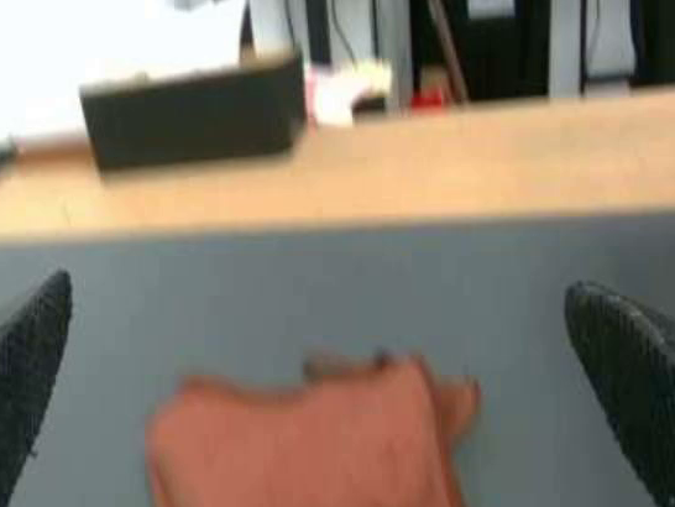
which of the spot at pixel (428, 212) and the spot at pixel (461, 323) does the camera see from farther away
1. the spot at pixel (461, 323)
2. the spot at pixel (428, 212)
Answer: 2.
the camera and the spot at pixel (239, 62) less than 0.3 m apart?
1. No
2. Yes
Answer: 1.
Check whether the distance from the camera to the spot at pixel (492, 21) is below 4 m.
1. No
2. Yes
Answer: 2.
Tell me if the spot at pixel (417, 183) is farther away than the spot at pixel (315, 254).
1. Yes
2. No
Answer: 1.
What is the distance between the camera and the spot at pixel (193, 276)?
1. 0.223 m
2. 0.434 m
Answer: 2.
